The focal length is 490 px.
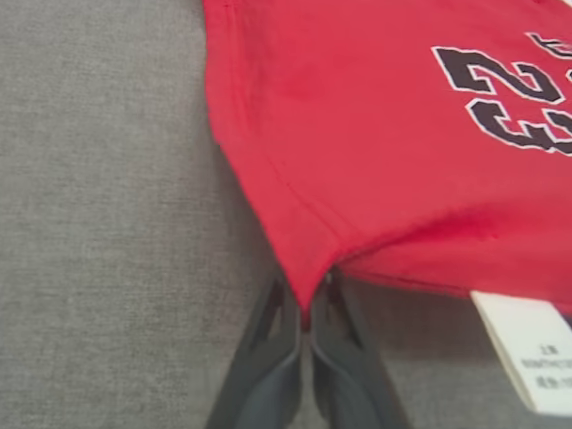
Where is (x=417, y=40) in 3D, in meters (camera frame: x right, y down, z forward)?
(0.080, -0.105, 0.297)

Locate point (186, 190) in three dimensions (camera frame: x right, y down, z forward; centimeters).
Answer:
(-4.0, -1.0, 20.4)

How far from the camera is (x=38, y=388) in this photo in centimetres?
15.5

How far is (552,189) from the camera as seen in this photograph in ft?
0.716

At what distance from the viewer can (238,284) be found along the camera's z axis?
0.604 feet

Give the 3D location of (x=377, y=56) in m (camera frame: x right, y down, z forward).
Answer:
(0.051, -0.087, 0.273)

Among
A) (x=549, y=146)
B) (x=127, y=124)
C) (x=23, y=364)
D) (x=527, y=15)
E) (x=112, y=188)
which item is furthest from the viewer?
(x=527, y=15)

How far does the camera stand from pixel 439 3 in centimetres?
33.9

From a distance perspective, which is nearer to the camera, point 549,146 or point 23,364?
point 23,364

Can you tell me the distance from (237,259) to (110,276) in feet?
0.150

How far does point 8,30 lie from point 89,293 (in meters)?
0.151

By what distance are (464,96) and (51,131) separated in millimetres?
207

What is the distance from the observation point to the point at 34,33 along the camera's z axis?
247 mm

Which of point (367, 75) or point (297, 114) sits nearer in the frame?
point (297, 114)

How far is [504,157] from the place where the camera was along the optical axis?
0.774 ft

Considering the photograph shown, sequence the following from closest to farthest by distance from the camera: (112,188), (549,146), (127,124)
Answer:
(112,188) → (127,124) → (549,146)

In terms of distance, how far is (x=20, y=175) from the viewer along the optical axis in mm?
196

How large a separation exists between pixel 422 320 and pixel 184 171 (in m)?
0.115

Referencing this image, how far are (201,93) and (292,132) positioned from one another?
0.180ft

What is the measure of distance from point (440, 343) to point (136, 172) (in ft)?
0.458

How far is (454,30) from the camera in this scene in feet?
1.044

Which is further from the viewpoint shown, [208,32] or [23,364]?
[208,32]

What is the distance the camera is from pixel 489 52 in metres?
0.311
